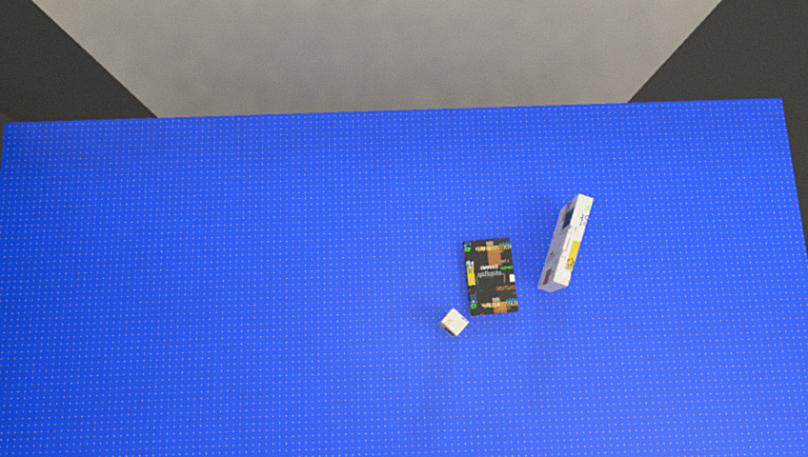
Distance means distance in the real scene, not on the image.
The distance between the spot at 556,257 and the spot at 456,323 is 14.4 cm.
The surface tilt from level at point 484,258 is 0°.
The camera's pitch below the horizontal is 79°.
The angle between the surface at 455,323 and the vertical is 90°.
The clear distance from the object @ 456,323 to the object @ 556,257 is 10.7 cm.
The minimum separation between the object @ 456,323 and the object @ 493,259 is 1.4 cm.
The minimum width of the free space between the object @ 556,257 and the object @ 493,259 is 3.0 cm.
